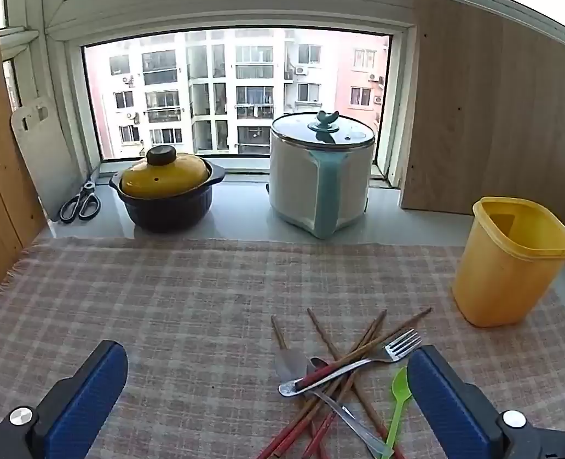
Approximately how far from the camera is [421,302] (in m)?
0.422

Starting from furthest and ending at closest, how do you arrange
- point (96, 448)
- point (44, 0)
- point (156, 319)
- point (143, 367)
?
1. point (44, 0)
2. point (156, 319)
3. point (143, 367)
4. point (96, 448)

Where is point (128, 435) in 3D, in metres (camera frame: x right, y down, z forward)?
(-0.148, 0.200, 0.258)

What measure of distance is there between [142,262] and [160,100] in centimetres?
37.5

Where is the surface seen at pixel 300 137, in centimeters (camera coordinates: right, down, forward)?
(2.7, -13.5, 48.1)

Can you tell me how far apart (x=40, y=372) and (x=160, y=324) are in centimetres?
16.8

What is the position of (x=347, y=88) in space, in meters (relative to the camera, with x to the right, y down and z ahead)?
(0.134, -0.288, 0.637)

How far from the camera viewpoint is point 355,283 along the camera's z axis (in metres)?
0.450

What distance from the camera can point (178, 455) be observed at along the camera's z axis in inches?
9.81

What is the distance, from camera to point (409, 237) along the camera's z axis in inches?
21.47

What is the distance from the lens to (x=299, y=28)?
0.561m

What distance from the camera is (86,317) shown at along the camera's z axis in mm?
375

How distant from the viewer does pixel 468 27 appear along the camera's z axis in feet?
1.491

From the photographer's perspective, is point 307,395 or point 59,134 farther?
point 59,134

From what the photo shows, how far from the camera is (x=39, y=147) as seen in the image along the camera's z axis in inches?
19.71

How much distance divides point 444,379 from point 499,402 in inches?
12.95

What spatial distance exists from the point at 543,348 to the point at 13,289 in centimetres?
79.2

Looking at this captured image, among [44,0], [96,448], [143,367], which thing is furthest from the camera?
[44,0]

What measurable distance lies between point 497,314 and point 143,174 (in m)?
0.551

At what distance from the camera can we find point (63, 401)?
0.212ft

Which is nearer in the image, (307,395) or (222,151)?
(307,395)

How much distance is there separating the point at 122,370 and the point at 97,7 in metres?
0.656

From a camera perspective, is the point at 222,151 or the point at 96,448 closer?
the point at 96,448
